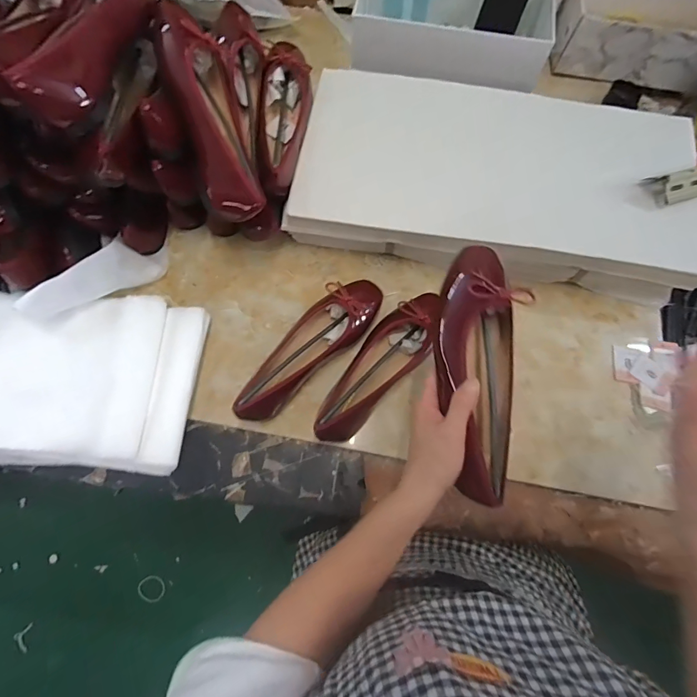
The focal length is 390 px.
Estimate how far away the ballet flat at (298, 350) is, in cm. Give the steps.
Edge pixels: (369, 281), (254, 421)
True size ≈ 23.2 cm
Size in pixels = √((369 − 254)² + (421 − 281)²) = 181 px
Distance from the camera = focal length × true size / size in pixels = 390 × 23.2 / 181 = 50.0 cm
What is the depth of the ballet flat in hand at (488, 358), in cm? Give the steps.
Edge pixels: (493, 249), (456, 488)
True size ≈ 22.8 cm
Size in pixels = √((493 − 456)² + (488 − 249)²) = 242 px
Distance from the camera = focal length × true size / size in pixels = 390 × 22.8 / 242 = 36.7 cm
